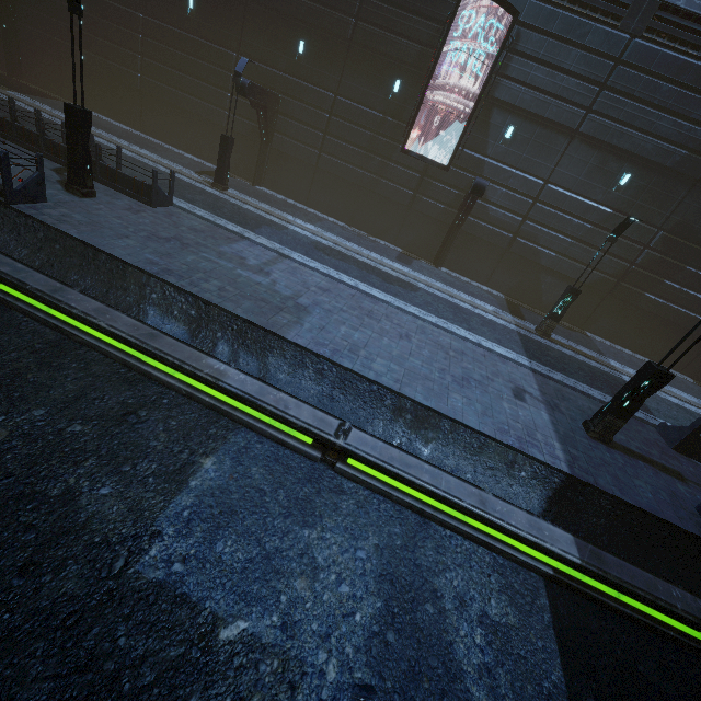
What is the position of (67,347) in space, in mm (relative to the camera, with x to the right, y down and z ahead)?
(-5983, -58, 7406)

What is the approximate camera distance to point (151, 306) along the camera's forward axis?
8.83 m

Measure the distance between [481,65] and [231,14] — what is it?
44.0 ft

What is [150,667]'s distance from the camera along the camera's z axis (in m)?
4.00

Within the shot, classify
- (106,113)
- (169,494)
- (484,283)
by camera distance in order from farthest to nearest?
(106,113), (484,283), (169,494)

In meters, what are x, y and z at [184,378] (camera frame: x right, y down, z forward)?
(-3.57, 0.60, 7.53)

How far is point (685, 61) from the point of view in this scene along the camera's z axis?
1480 centimetres

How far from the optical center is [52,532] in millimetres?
4707

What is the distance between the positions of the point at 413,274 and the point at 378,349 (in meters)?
9.01

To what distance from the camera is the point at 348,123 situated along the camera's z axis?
755 inches

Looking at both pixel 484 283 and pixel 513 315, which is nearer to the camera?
pixel 513 315

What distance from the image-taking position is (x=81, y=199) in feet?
36.3

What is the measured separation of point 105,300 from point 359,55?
17.8m

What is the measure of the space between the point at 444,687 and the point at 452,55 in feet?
74.0

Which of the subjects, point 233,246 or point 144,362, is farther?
point 233,246

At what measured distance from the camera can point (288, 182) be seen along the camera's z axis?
21.5 meters

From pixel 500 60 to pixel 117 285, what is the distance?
62.5 ft

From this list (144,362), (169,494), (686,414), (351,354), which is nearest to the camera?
(169,494)

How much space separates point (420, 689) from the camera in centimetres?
470

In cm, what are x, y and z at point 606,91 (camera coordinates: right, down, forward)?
(1158, -1173, 1587)

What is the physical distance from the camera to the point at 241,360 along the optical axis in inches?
336

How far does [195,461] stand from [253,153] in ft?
68.3

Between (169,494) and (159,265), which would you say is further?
(159,265)
